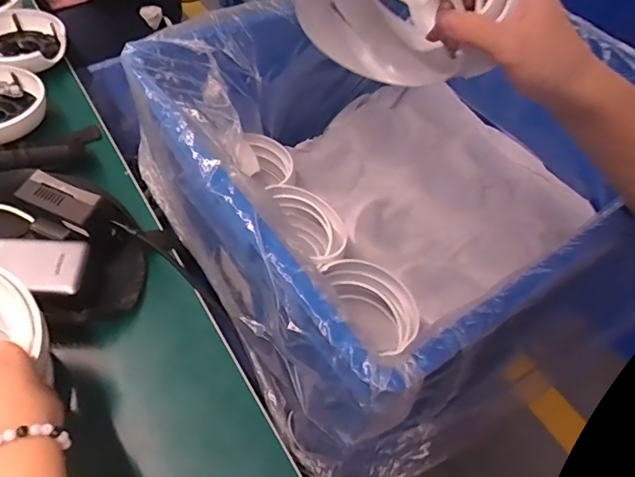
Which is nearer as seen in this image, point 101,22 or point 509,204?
point 509,204

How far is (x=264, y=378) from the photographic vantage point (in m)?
0.411

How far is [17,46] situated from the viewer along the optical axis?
2.022ft

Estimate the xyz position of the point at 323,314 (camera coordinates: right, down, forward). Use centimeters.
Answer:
(0.4, 4.9, 30.2)

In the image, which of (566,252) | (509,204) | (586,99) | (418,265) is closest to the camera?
(586,99)

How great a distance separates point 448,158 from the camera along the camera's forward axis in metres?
0.691

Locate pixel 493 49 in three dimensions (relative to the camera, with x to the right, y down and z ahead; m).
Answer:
(0.104, -0.112, 0.278)

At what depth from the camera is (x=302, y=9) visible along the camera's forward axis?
0.317 metres

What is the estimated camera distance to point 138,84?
0.421 m

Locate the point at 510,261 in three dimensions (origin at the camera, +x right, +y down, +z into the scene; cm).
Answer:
(23.8, 2.9, 58.1)

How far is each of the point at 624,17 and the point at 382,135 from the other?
649mm

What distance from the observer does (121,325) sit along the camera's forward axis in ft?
1.345

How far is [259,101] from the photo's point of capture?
53.9cm

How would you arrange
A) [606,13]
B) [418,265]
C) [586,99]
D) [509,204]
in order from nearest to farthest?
[586,99]
[418,265]
[509,204]
[606,13]

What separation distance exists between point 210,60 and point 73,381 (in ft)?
1.080

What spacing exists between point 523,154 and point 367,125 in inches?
9.89

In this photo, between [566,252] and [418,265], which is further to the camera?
[418,265]

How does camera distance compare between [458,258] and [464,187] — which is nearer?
[458,258]

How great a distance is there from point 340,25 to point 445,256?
1.095 ft

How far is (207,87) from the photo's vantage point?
46.5 centimetres

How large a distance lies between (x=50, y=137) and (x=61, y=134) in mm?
11

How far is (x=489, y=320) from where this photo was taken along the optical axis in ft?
1.022

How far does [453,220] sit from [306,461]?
0.361m
